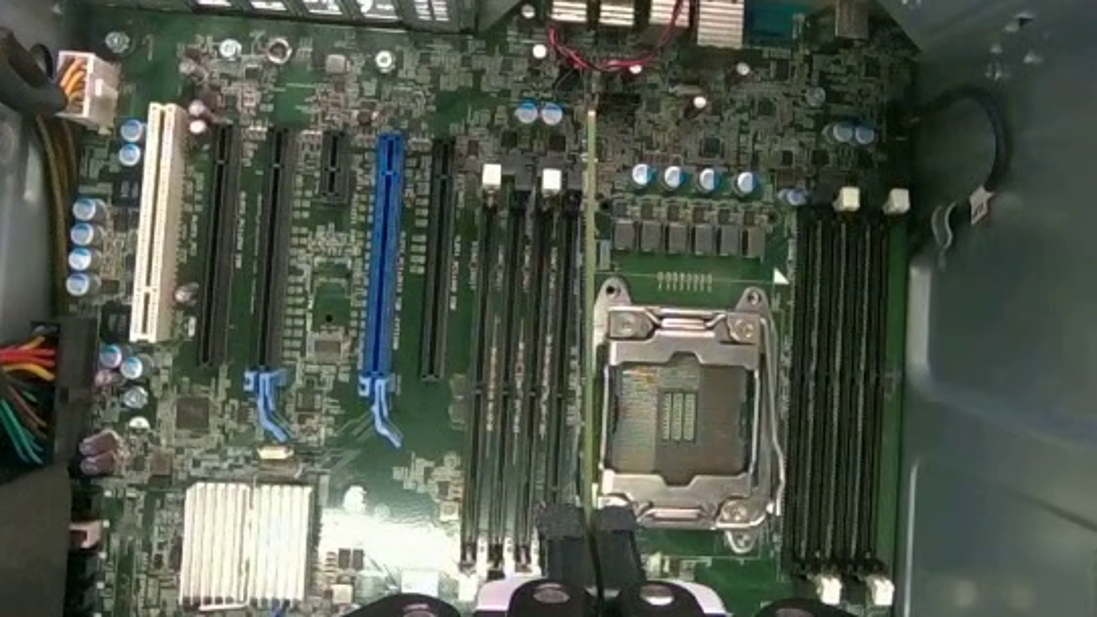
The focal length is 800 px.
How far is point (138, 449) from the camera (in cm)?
29.3
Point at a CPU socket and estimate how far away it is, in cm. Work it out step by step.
Pixel: (686, 410)
Opposite edges: (683, 309), (683, 526)
Size in the image = 526 - 309 = 217 px
Physical size: about 8.3 cm
Depth = focal length * physical size / size in the image = 800 * 8.3 / 217 = 30.6 cm
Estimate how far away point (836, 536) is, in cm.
30.9
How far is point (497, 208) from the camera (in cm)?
30.3
